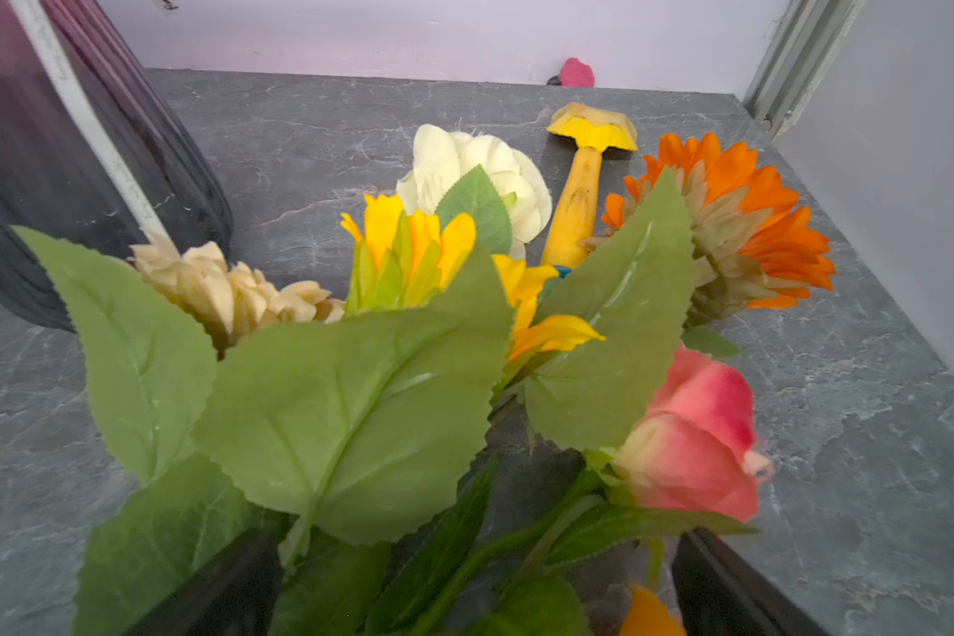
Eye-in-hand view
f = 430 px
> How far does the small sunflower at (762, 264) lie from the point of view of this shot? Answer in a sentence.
It's 16.6 cm away.
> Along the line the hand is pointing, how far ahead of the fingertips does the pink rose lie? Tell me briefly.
Approx. 2.8 cm.
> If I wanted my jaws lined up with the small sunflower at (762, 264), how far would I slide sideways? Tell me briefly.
Best guess: 11.2 cm to the right.
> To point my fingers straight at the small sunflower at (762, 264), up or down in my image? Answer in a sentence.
The gripper should go up.
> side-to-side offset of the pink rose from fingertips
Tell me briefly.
6.0 cm to the right, roughly.
